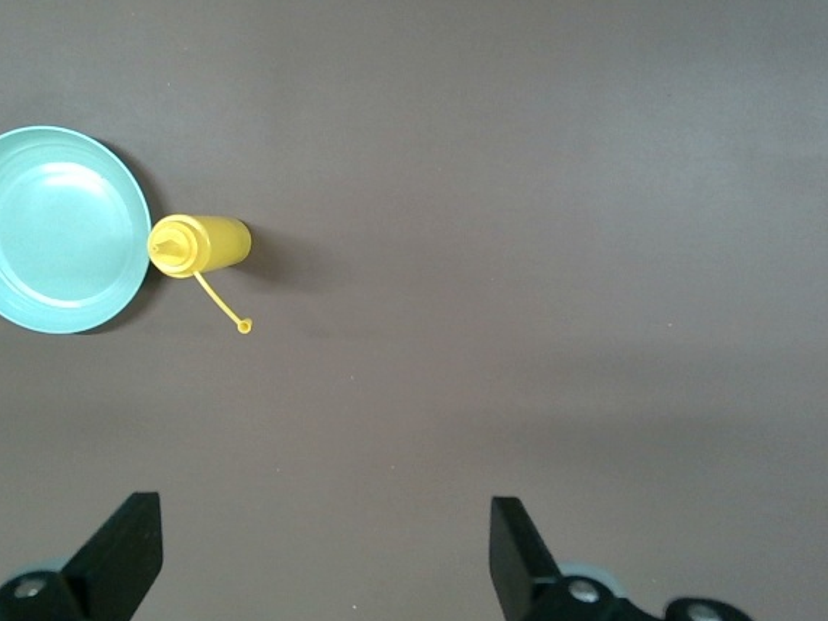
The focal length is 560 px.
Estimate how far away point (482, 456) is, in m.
0.583
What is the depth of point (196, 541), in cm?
61.1
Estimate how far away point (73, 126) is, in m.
0.546
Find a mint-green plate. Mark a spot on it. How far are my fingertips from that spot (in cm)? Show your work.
Where the fingertips would meet: at (330, 508), depth ≈ 16.4 cm
Mint-green plate: at (50, 221), depth ≈ 55.5 cm
Forward = object depth − fingertip depth = 55.5 − 16.4 = 39.1 cm
Right of the fingertips ≈ -30.5 cm
Down from the fingertips ≈ -14.3 cm
Distance = √(forward² + right² + down²) = √(39.1² + (-30.5)² + (-14.3)²) = 51.6 cm
